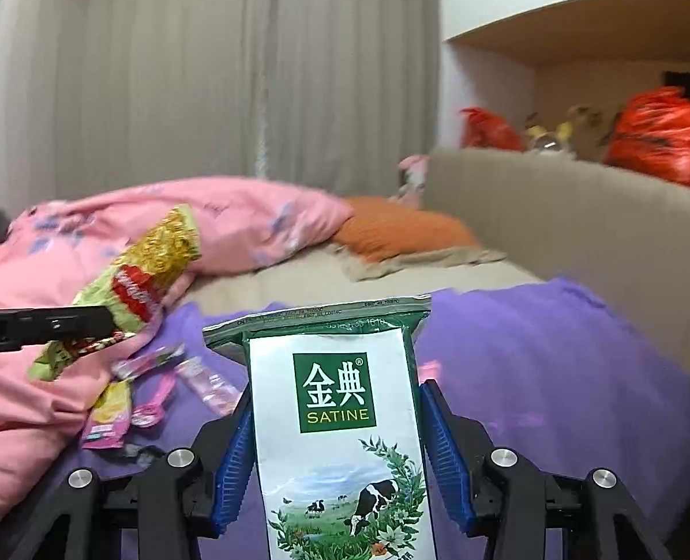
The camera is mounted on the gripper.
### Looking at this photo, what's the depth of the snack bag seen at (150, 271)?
Roughly 0.193 m.

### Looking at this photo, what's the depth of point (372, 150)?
Roughly 2.168 m.

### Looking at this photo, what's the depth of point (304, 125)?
Roughly 2.006 m.

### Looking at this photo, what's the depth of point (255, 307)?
Roughly 0.677 m.

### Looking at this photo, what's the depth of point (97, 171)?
Roughly 1.695 m.

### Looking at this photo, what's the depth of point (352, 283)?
Roughly 0.793 m.

